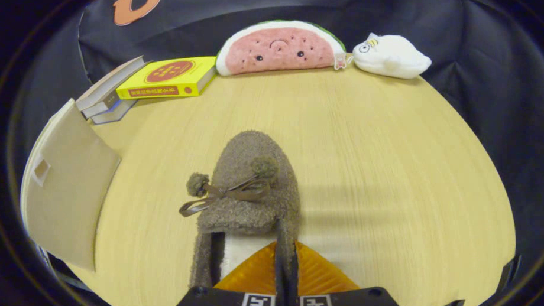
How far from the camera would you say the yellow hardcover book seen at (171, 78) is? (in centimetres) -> 37.6 cm
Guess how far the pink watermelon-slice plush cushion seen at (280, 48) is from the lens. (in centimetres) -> 35.2 cm
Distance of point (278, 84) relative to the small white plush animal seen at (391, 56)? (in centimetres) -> 26.0 cm
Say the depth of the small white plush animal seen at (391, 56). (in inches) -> 11.6 in
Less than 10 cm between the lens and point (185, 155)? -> No
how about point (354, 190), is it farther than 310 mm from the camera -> No
